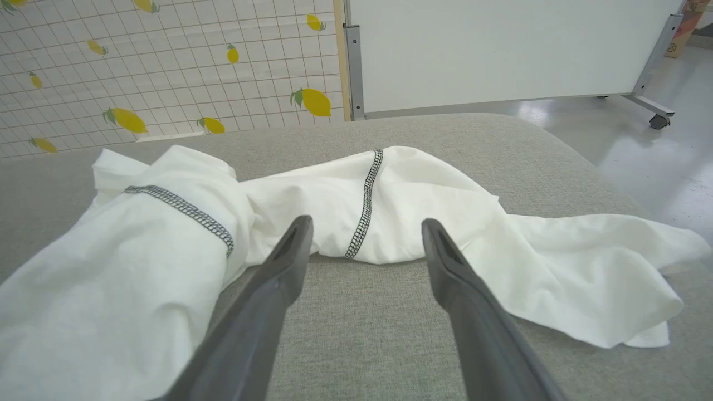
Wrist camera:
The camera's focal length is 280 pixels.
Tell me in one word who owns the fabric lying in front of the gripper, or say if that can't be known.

Unknown

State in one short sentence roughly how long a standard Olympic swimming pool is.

An Olympic swimming pool is 50 metres long.

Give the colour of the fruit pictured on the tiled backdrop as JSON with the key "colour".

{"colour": "yellow"}

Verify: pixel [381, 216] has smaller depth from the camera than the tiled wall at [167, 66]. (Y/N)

Y

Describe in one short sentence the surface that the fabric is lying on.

The fabric is lying on a grey, textured surface with a rounded corner.

